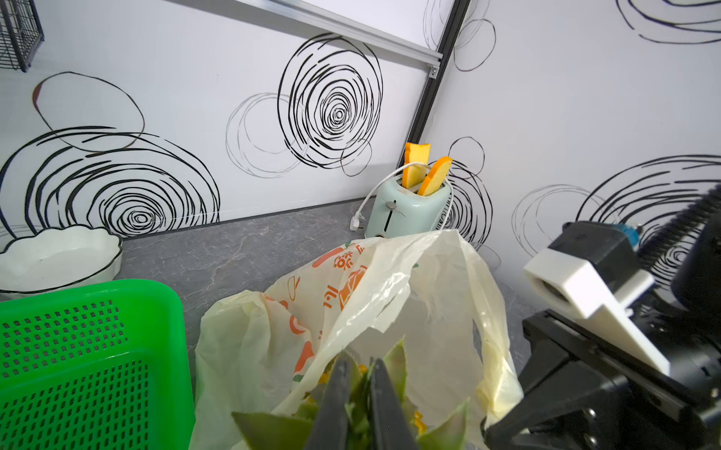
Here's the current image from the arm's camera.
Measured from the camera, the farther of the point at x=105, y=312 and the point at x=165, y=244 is the point at x=165, y=244.
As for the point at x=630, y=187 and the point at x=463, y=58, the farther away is the point at x=463, y=58.
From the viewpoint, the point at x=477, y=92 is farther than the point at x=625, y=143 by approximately 0.206 m.
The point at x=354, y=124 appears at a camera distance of 0.731 m.
